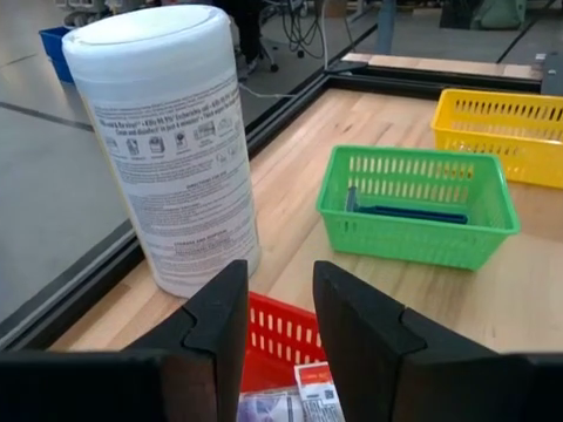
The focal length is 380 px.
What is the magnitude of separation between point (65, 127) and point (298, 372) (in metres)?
2.993

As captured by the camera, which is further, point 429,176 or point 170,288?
point 429,176

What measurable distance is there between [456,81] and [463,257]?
413 mm

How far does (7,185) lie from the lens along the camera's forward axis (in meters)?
2.112

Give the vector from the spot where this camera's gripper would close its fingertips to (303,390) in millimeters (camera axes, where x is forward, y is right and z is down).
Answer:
(117, 12, 87)

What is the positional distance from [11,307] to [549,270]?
5.725ft

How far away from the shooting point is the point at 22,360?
3.3 cm

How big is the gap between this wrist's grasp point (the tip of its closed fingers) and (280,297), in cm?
21.8

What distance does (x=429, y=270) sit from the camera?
1.107 ft

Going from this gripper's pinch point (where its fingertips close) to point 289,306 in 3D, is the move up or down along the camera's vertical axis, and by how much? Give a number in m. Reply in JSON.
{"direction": "down", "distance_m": 0.041}

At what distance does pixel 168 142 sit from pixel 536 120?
0.449 meters

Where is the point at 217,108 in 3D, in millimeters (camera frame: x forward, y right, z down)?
(236, -41, -64)

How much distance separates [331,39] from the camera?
11.096 ft

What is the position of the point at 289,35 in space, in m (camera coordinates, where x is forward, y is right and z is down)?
(3.243, 0.057, -1.486)

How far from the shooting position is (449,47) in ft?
9.852

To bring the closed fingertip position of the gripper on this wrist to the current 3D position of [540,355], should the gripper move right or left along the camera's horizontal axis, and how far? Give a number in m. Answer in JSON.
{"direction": "right", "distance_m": 0.024}

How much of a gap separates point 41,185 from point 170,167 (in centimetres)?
228.3

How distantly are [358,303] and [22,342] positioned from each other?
0.306 metres

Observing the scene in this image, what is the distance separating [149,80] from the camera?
0.679 feet

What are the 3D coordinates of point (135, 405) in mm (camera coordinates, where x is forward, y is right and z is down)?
(34, -14, 18)

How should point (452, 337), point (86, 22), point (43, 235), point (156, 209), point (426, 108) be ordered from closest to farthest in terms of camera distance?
point (452, 337)
point (156, 209)
point (426, 108)
point (43, 235)
point (86, 22)

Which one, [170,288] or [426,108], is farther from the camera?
[426,108]

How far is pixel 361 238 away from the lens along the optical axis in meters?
0.337

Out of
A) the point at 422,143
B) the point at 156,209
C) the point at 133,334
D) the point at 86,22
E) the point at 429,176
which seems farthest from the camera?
the point at 86,22

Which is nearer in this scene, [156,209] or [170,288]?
[156,209]

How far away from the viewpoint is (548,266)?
1.096ft

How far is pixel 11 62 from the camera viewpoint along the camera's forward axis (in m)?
3.811
